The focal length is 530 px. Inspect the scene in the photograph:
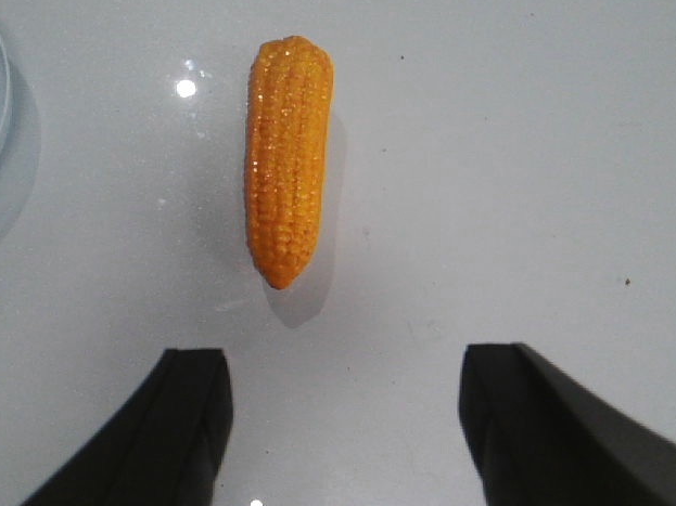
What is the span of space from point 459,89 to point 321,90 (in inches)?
3.98

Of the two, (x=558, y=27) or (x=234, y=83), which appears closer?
(x=234, y=83)

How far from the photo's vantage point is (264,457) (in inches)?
10.72

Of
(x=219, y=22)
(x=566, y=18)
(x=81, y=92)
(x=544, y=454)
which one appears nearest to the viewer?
(x=544, y=454)

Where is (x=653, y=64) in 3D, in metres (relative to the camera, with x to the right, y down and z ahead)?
(0.207, -0.124, 0.354)

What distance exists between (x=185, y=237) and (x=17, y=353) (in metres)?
0.101

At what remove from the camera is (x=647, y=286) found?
31.4cm

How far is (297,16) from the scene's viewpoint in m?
0.339

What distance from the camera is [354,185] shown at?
1.028ft

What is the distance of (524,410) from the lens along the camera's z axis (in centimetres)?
9.2

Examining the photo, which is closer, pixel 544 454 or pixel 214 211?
pixel 544 454

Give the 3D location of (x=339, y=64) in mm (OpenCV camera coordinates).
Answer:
(1, -118, 333)

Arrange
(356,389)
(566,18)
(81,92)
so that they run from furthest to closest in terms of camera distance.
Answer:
(566,18), (81,92), (356,389)

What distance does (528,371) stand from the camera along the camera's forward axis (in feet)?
0.328

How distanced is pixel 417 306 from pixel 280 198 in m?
0.098

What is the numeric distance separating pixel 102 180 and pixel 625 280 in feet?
0.999

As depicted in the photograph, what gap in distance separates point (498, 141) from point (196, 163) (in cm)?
18.2

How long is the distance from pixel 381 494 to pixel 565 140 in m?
0.233

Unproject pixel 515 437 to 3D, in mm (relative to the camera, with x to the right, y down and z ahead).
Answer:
(29, 30, 87)

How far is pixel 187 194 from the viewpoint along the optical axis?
30.3 cm

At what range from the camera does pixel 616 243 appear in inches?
12.57

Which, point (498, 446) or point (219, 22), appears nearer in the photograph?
point (498, 446)

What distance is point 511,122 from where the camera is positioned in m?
0.333
